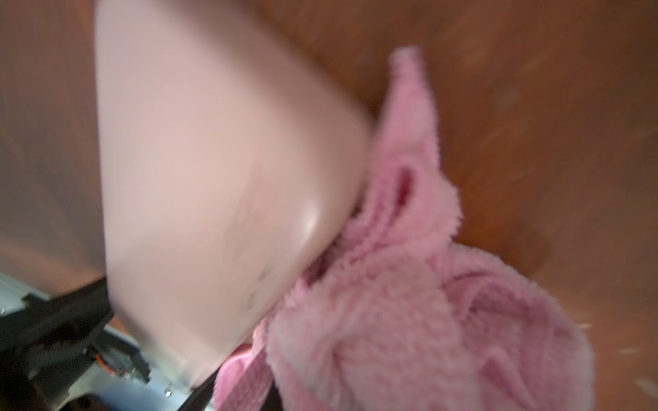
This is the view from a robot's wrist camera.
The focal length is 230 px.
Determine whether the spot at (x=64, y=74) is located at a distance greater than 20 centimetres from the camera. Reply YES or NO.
NO
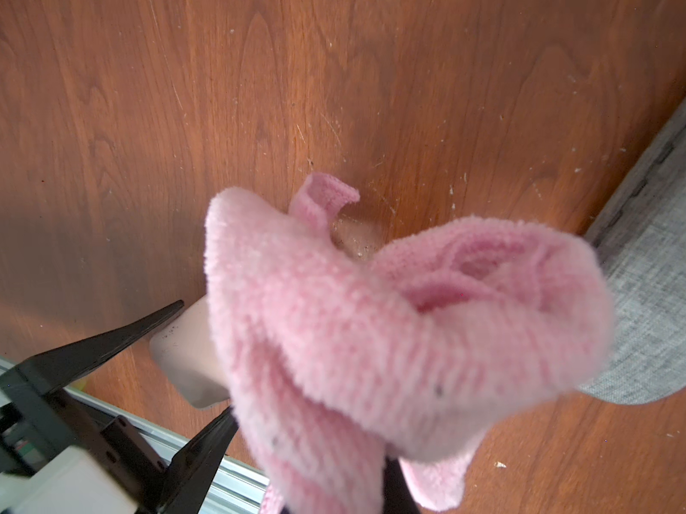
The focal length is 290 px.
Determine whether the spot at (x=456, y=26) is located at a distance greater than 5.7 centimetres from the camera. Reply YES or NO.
YES
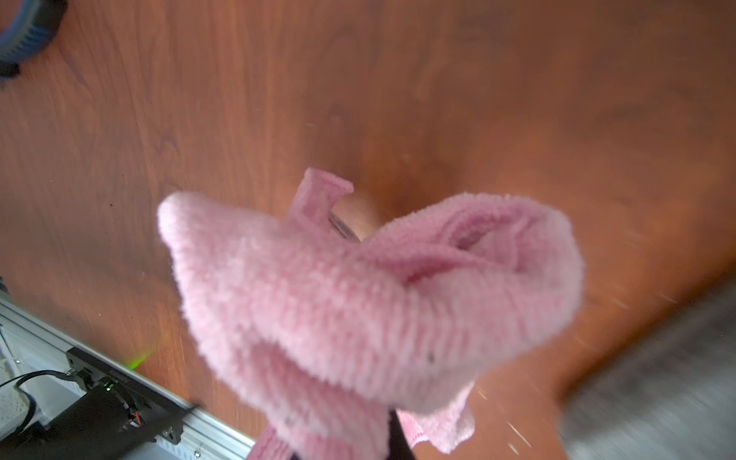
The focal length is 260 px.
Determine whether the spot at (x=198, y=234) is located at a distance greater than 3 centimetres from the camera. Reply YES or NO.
YES
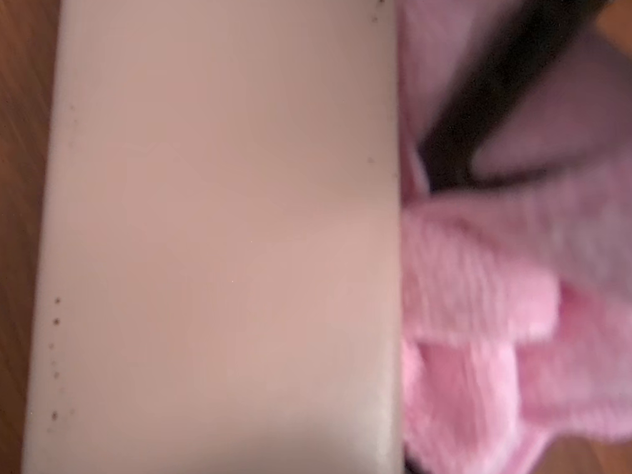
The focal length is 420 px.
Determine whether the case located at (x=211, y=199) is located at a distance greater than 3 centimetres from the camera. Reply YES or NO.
YES
